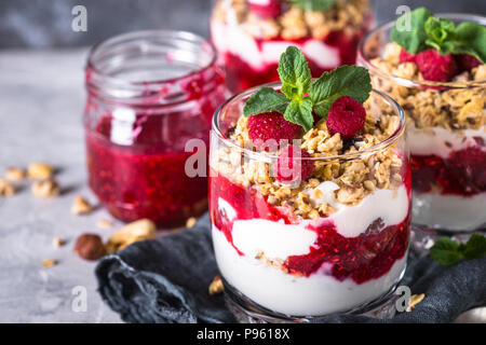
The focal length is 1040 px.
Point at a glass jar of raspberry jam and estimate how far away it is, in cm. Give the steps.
Location: (150, 122)
Edge pixels: (142, 217), (157, 31)
Size in pixels = sqrt((157 - 142)**2 + (217 - 31)**2) = 187 px
Physical size ~ 9.5 cm
Distance = focal length * physical size / size in pixels = 1040 * 9.5 / 187 = 52.8 cm
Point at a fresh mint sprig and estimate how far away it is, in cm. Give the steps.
Location: (308, 90)
Edge pixels: (246, 101), (369, 79)
Size in pixels = sqrt((369 - 246)**2 + (101 - 79)**2) = 125 px
Physical size ~ 5.1 cm
Distance = focal length * physical size / size in pixels = 1040 * 5.1 / 125 = 42.4 cm
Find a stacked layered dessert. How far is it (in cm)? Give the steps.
Location: (311, 192)
Edge pixels: (302, 56), (309, 315)
Size in pixels = sqrt((309 - 302)**2 + (315 - 56)**2) = 259 px
Physical size ~ 10.3 cm
Distance = focal length * physical size / size in pixels = 1040 * 10.3 / 259 = 41.4 cm
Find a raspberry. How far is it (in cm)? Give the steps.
Location: (271, 130)
Edge pixels: (248, 130), (300, 130)
Size in pixels = 300 - 248 = 52 px
Physical size ~ 2.1 cm
Distance = focal length * physical size / size in pixels = 1040 * 2.1 / 52 = 42.0 cm
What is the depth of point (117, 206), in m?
0.542
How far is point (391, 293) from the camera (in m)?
0.450
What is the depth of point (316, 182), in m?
0.400
